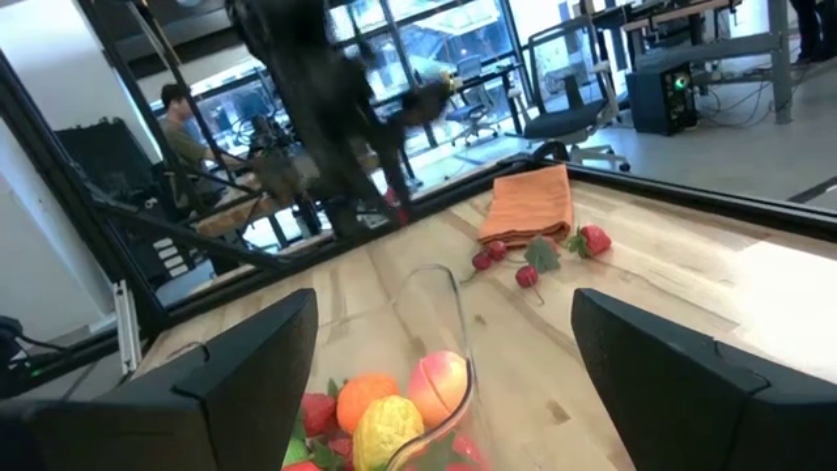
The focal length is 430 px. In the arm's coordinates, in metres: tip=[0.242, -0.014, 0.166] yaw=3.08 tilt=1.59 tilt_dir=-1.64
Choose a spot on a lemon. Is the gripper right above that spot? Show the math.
Lemon: at (390, 425)
Where the gripper would land: below the picture
Gap right in the picture ≈ -0.078 m
Gap up in the picture ≈ 0.117 m
Picture right, in the arm's axes = (cos(yaw), sin(yaw)) = (cos(3.08), sin(3.08)) = (-0.998, 0.062)
Picture up, in the arm's axes = (-sin(yaw), cos(yaw)) = (-0.062, -0.998)
Move = gap right × picture right + gap up × picture up = -0.078 × (-0.998, 0.062) + 0.117 × (-0.062, -0.998) = (0.071, -0.122) m
Goal = tip + move = (0.242, -0.014) + (0.071, -0.122) = (0.313, -0.136) m
Length of the move = √(0.071² + (-0.122)²) = 0.141 m
Lined up (within 0.02 m)? 0.141 ≥ 0.02, so no
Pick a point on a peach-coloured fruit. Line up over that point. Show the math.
Peach-coloured fruit: at (437, 385)
Where the gripper would land: below the picture
Gap right in the picture ≈ -0.046 m
Gap up in the picture ≈ 0.148 m
Picture right, in the arm's axes = (cos(yaw), sin(yaw)) = (cos(3.08), sin(3.08)) = (-0.998, 0.062)
Picture up, in the arm's axes = (-sin(yaw), cos(yaw)) = (-0.062, -0.998)
Move = gap right × picture right + gap up × picture up = -0.046 × (-0.998, 0.062) + 0.148 × (-0.062, -0.998) = (0.037, -0.151) m
Goal = tip + move = (0.242, -0.014) + (0.037, -0.151) = (0.279, -0.165) m
Length of the move = √(0.037² + (-0.151)²) = 0.155 m
Lined up to begin with (within 0.02 m)? 0.155 ≥ 0.02, so no
